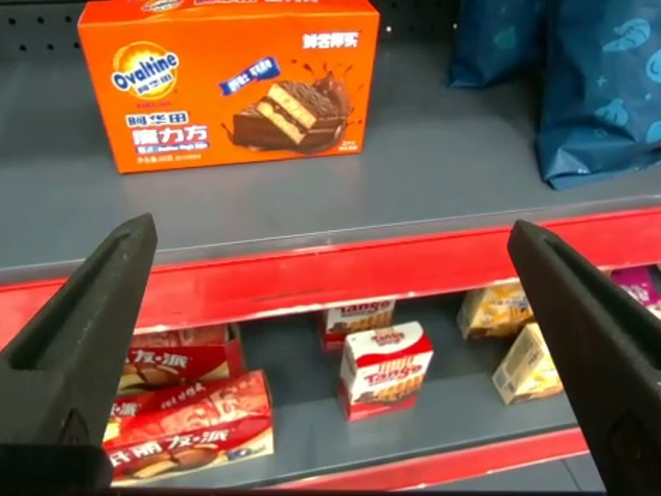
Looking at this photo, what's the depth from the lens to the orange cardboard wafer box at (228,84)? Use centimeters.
From where the picture was taken, the orange cardboard wafer box at (228,84) is about 29.8 centimeters away.
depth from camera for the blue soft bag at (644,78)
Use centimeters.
The range from the camera to the blue soft bag at (644,78) is 31.1 centimeters.
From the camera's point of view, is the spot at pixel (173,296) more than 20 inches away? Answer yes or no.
No.
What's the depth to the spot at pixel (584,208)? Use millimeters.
The depth of the spot at pixel (584,208) is 325 millimeters.
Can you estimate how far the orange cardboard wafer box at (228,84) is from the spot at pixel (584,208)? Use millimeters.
From the spot at pixel (584,208) to the orange cardboard wafer box at (228,84) it is 253 millimeters.
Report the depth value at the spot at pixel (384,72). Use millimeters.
Relative to the camera, the spot at pixel (384,72) sits at a depth of 467 millimeters.
